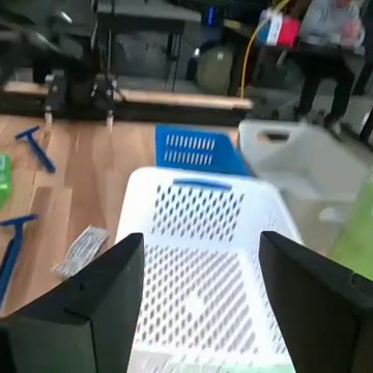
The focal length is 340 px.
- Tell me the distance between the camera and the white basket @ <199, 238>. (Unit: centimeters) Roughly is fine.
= 38
